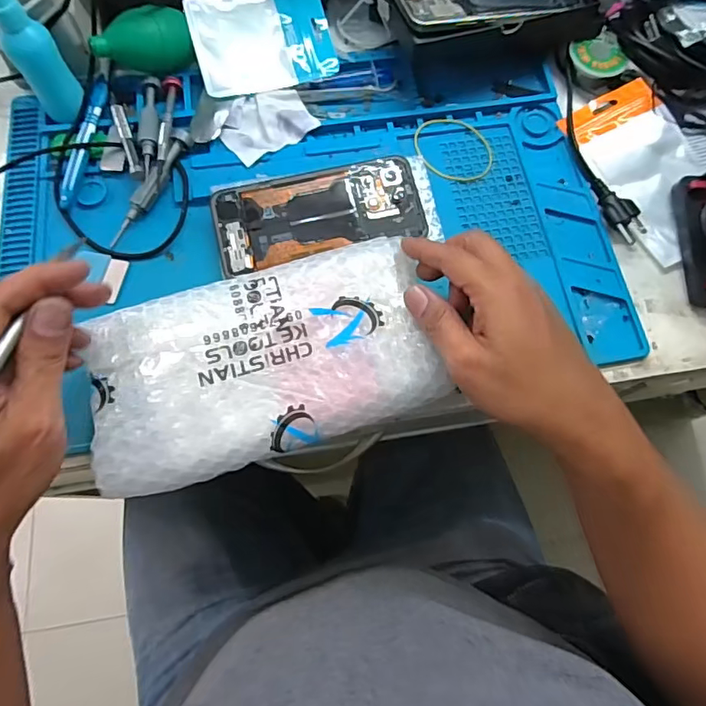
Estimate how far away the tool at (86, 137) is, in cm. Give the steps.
Edges: (105, 81), (62, 207)
Real span parallel to the image plane ~ 11.0 cm
Apparent span = sqrt((105 - 62)**2 + (207 - 81)**2) = 133 px
Focal length ~ 520 px
Depth = focal length * real span / apparent span = 520 * 11.0 / 133 = 43.0 cm
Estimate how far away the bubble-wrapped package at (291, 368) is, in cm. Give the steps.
Edges: (91, 466), (444, 367)
Real span parallel to the image plane ~ 24.2 cm
Apparent span = sqrt((444 - 91)**2 + (466 - 367)**2) = 367 px
Depth = focal length * real span / apparent span = 520 * 24.2 / 367 = 34.3 cm
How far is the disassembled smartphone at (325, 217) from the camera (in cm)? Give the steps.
Edges: (216, 235), (432, 194)
Real span parallel to the image plane ~ 17.3 cm
Apparent span = sqrt((432 - 216)**2 + (235 - 194)**2) = 220 px
Depth = focal length * real span / apparent span = 520 * 17.3 / 220 = 40.9 cm
